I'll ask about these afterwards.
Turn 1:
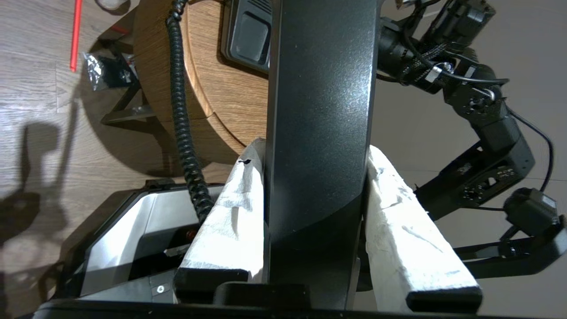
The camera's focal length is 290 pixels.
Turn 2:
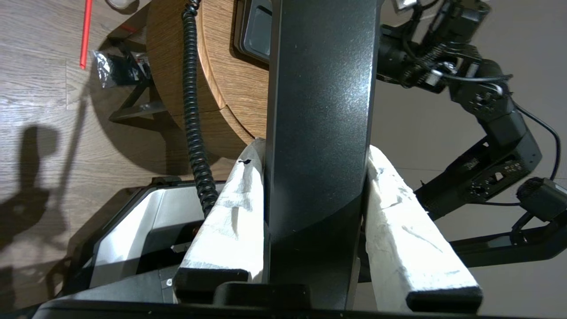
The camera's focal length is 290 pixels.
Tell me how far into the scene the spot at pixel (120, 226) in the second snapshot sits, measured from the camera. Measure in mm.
587
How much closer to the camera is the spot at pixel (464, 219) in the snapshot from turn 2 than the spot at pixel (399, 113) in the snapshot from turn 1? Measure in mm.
148
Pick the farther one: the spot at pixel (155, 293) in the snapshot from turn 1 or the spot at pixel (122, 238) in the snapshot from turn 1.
spot at pixel (122, 238) in the snapshot from turn 1
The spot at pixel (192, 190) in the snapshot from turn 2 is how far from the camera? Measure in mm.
701
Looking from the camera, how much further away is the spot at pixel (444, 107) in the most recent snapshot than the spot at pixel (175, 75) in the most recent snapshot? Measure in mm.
518
